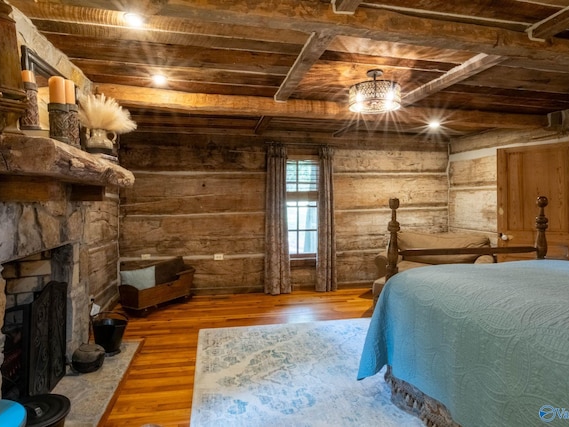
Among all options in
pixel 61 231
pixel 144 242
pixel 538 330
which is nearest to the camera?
pixel 538 330

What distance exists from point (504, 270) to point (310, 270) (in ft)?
10.8

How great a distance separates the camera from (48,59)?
2073mm

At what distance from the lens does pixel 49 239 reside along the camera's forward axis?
1986 millimetres

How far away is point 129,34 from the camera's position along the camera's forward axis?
2.03m

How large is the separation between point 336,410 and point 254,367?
2.60 feet

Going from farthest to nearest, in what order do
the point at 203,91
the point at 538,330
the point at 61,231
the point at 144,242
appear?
the point at 144,242 > the point at 203,91 > the point at 61,231 > the point at 538,330

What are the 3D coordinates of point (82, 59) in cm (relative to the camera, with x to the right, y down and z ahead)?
(-140, -107, 239)

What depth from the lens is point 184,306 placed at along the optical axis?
4.32m

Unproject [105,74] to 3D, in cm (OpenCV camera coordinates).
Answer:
(-139, -108, 267)

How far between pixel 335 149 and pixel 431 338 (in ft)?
12.5

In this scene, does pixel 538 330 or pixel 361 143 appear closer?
pixel 538 330

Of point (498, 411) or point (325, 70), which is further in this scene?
point (325, 70)

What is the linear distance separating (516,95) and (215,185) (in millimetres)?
3595

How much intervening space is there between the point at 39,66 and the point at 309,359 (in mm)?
2704

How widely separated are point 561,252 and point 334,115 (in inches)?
108

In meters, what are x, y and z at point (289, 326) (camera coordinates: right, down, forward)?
(0.05, 1.16, 3.57)

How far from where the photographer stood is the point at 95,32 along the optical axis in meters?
1.99

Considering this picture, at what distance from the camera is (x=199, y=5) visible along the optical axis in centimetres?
152

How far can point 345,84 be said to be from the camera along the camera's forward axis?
9.57 ft

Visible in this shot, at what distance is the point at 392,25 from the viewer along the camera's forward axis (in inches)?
69.7

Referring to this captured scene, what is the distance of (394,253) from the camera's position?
2.44m

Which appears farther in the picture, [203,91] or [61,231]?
[203,91]
